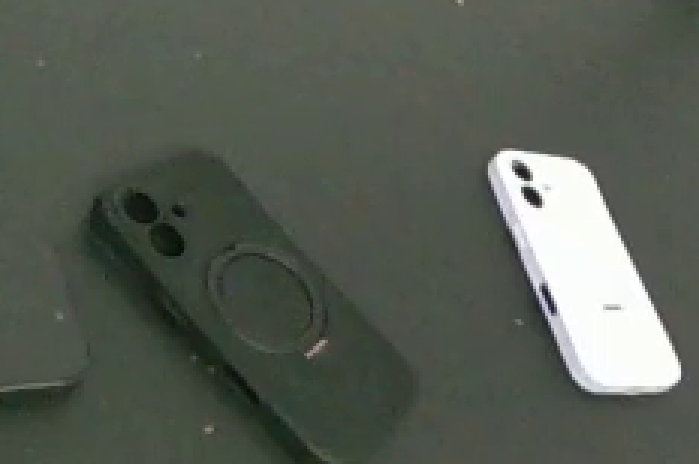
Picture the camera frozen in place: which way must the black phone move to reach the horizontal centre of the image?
right
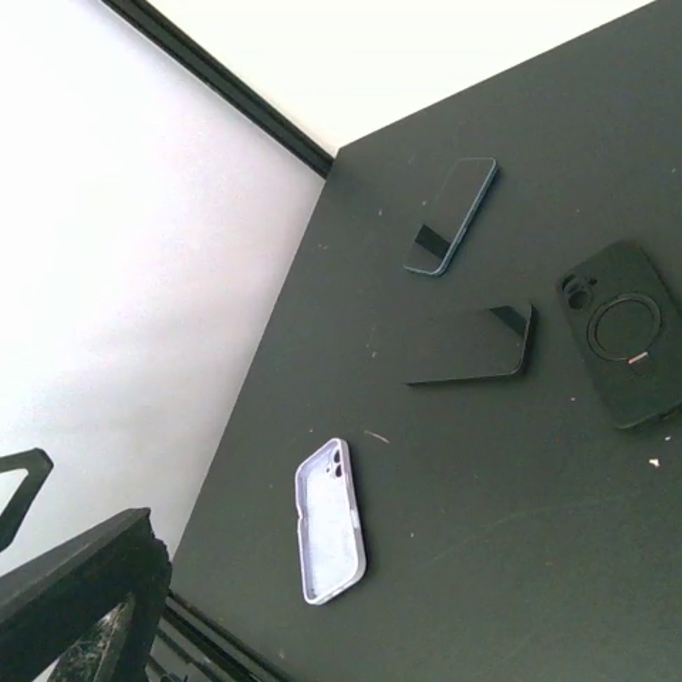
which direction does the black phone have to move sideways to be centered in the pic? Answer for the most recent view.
left
